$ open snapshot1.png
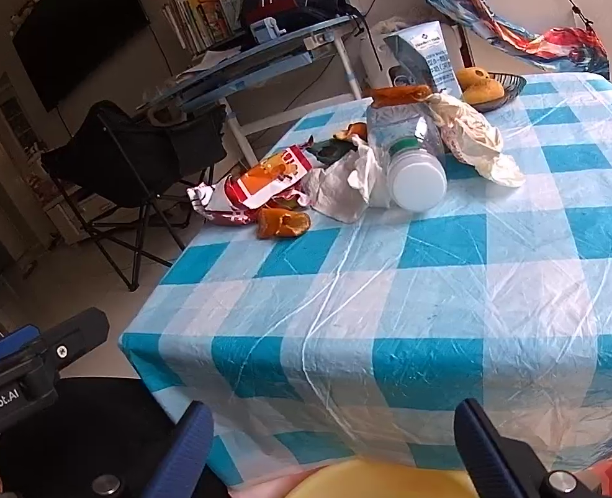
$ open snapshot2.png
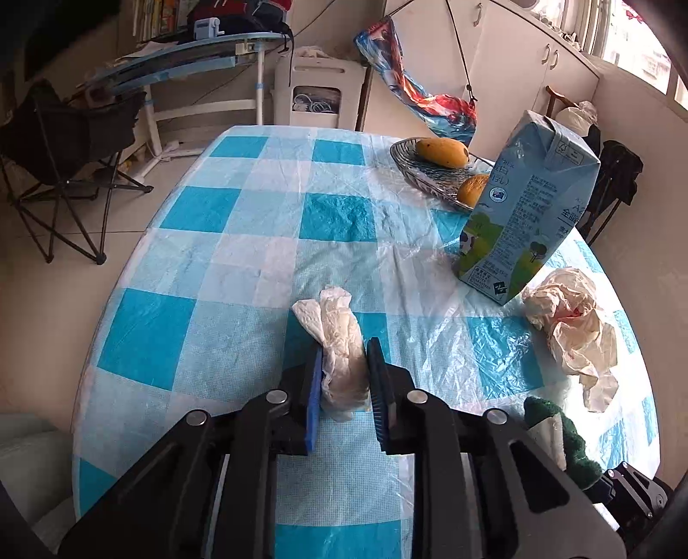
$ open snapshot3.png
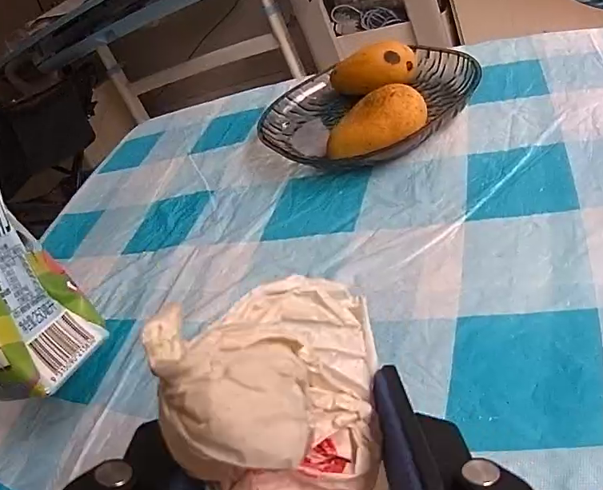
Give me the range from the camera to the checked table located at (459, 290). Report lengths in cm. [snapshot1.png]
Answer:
18.8
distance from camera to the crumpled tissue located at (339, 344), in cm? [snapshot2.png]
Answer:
10.9
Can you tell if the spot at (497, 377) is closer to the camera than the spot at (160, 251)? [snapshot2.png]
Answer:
Yep.
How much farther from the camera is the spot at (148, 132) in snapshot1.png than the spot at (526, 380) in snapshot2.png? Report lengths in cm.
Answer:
91.2
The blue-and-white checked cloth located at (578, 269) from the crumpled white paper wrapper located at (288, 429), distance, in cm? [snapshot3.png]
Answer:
13.9
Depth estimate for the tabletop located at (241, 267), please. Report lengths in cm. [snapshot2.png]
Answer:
15.3
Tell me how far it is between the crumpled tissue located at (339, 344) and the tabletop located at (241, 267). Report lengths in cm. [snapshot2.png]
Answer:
8.2
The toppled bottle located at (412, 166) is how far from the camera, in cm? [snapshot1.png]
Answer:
23.5
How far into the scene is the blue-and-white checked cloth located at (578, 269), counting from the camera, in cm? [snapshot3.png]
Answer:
16.9
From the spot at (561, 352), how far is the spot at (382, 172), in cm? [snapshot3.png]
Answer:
14.9
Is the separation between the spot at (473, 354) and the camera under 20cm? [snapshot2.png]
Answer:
Yep.
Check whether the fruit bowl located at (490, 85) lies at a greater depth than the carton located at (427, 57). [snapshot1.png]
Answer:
Yep.
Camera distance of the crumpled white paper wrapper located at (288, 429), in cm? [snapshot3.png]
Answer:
8.7
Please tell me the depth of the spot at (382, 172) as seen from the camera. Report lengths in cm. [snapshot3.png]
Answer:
26.9
